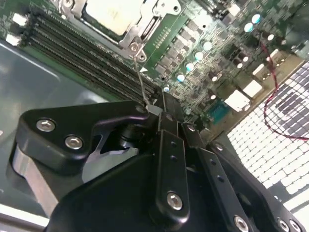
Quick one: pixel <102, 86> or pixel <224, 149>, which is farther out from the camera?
pixel <102, 86>

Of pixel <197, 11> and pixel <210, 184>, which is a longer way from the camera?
pixel <197, 11>

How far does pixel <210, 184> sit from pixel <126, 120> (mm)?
50

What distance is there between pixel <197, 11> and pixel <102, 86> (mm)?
125

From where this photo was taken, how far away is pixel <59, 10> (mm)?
176

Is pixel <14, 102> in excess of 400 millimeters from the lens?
Nope

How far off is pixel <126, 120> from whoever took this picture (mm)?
101

